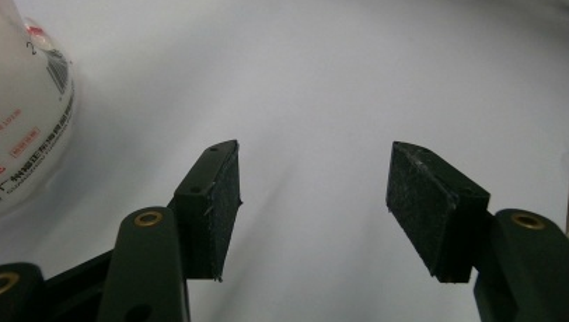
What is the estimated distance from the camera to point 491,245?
6.7 cm

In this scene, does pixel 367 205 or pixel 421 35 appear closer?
pixel 367 205

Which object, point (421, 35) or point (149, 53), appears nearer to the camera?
point (149, 53)

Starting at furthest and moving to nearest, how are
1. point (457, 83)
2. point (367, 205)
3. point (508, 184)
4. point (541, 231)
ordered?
point (457, 83)
point (508, 184)
point (367, 205)
point (541, 231)

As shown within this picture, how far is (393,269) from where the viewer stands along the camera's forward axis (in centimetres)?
16.5

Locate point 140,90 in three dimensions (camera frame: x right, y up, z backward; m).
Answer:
(-0.084, 0.041, -0.177)

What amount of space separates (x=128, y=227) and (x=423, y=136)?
7.49 inches

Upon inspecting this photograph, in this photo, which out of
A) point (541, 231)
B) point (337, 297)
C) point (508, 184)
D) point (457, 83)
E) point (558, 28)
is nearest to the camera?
point (541, 231)

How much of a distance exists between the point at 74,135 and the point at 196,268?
0.428 ft

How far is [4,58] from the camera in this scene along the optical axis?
99 mm

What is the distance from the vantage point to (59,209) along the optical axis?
0.146 metres

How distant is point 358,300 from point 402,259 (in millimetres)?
35

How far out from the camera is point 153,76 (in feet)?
0.598

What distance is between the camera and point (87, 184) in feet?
0.501

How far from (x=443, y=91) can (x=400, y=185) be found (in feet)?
0.515

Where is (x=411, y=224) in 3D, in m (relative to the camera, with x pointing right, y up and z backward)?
(0.038, -0.019, -0.090)

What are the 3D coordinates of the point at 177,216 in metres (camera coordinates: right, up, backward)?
(-0.025, -0.013, -0.072)

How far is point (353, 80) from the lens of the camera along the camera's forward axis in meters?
0.210

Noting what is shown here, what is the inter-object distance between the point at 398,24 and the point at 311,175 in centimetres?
15.1

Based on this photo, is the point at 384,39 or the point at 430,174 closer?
the point at 430,174

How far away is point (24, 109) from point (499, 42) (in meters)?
0.319

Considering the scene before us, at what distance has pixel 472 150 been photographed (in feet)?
0.674

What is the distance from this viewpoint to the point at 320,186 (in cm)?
17.5
